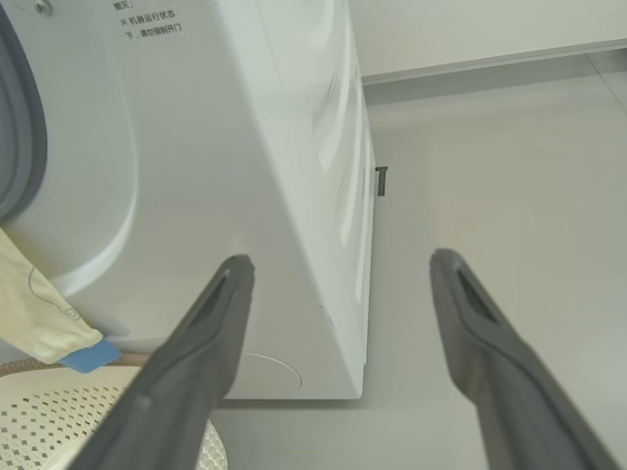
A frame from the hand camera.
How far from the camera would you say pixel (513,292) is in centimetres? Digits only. 55.9
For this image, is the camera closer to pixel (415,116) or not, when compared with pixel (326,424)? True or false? False
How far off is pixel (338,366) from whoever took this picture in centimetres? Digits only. 43.6
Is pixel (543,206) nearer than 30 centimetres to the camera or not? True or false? False
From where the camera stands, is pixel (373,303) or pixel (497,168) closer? pixel (373,303)
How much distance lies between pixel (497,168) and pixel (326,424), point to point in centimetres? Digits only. 48.6
